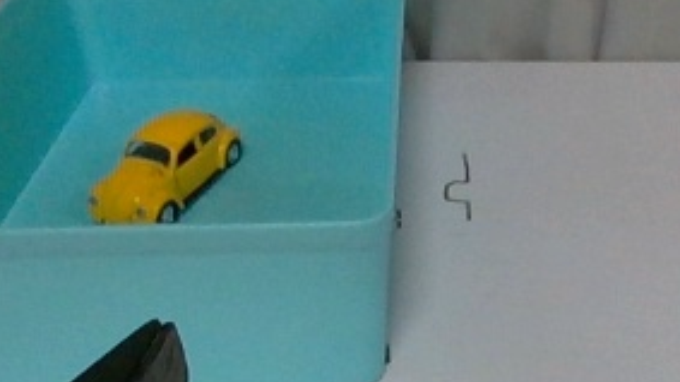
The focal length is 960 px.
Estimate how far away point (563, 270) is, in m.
0.504
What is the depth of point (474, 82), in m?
0.701
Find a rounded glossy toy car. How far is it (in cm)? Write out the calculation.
Position in the image: (179, 150)
Endpoints: (131, 139), (190, 200)
Size in the image = √((190 − 131)² + (200 − 139)²) = 85 px
Real size ≈ 4.4 cm
Depth = focal length × real size ÷ size in the image = 960 × 4.4 ÷ 85 = 49.7 cm
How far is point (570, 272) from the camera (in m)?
0.502
